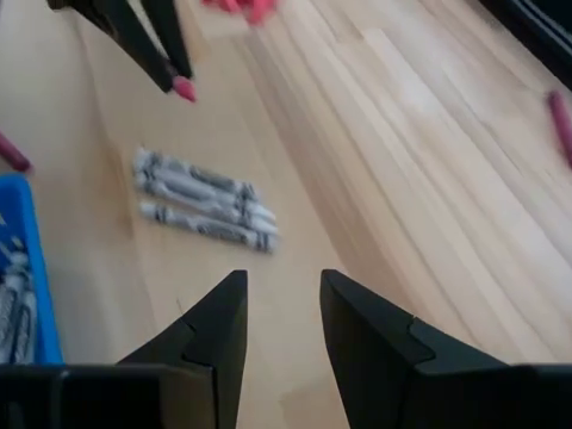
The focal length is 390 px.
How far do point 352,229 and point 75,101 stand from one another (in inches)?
8.13

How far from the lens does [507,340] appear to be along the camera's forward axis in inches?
8.90

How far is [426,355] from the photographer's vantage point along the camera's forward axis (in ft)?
0.206

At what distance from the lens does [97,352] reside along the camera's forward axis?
18.0cm

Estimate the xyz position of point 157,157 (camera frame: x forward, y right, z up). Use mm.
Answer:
(238, -81, 36)

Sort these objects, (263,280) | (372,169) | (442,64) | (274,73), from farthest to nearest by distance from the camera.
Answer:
(442,64) → (274,73) → (372,169) → (263,280)

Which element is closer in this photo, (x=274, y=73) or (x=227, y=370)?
(x=227, y=370)

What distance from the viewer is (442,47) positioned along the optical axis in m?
0.364

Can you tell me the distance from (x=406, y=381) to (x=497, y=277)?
0.216m

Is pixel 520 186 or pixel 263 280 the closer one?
pixel 263 280

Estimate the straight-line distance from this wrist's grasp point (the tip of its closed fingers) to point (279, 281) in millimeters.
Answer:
109

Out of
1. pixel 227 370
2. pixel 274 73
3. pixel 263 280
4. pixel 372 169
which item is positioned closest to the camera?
pixel 227 370

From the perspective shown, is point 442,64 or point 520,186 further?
point 442,64

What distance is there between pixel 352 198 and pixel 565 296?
0.141 m

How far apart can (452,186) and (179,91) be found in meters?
0.195

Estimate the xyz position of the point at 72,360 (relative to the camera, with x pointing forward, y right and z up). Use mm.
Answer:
(175, -103, -70)

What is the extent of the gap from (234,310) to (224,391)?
0.055 ft

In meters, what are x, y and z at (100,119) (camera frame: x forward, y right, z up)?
(0.252, -0.126, 0.064)

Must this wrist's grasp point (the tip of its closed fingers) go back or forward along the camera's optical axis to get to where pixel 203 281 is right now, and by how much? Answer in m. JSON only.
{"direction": "forward", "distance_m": 0.099}

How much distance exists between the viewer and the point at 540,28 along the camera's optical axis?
0.374 metres

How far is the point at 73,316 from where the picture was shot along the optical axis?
0.186 meters

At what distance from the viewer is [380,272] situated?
0.233 m

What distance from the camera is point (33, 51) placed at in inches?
10.74

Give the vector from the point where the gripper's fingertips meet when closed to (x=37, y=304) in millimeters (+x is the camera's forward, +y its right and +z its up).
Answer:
(25, -93, -14)

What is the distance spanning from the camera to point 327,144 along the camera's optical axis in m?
0.278

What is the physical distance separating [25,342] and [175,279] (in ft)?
0.248

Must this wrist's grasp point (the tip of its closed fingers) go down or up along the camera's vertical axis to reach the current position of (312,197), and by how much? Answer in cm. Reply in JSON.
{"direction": "up", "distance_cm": 3.0}
